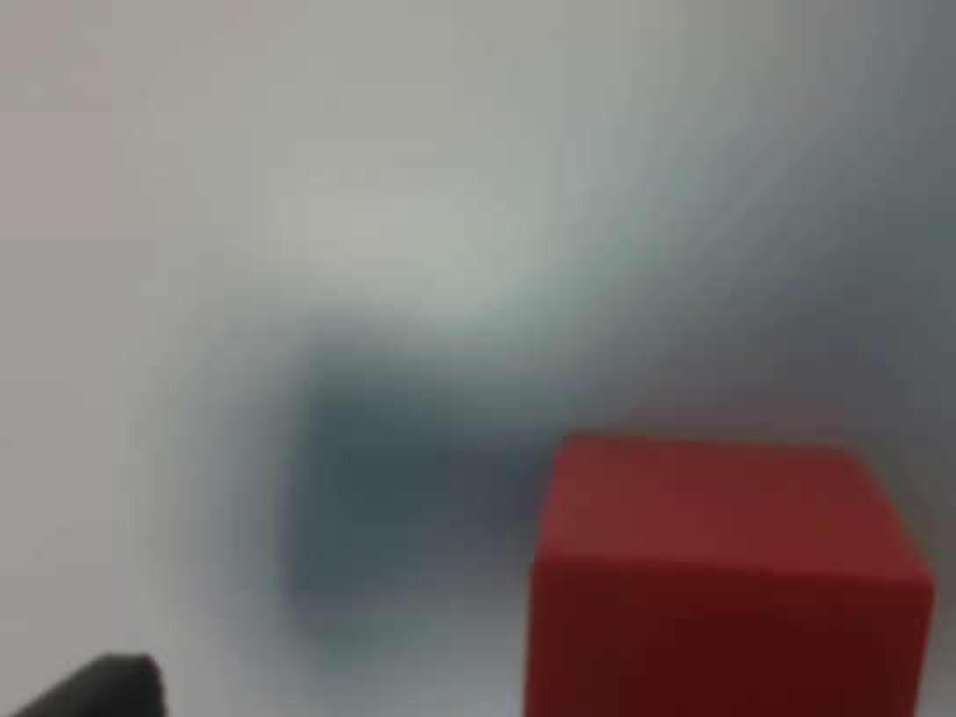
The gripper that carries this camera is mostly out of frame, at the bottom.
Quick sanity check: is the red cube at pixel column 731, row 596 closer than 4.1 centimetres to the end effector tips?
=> yes
